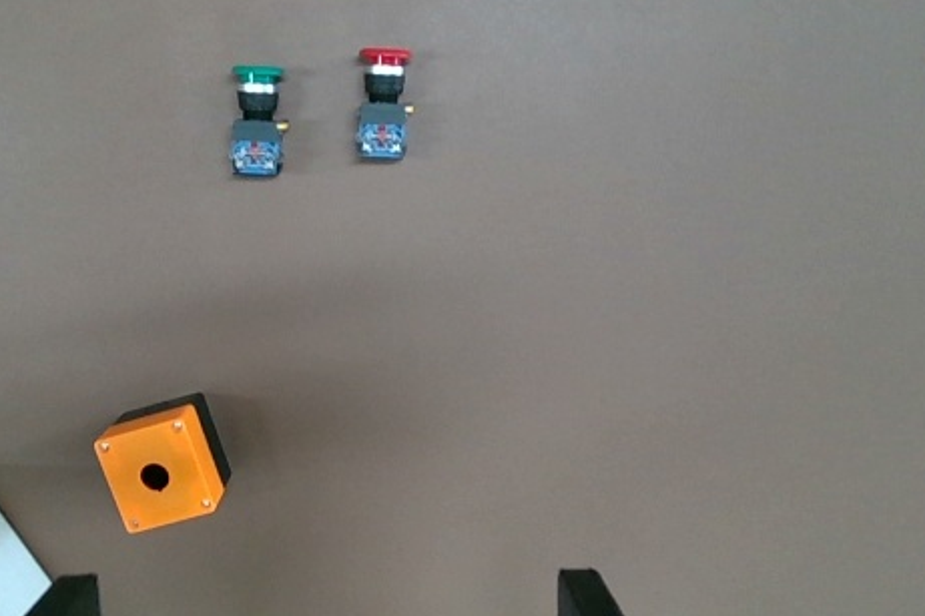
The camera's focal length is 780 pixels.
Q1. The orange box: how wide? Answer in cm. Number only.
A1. 9

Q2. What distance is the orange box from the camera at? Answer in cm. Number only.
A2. 58

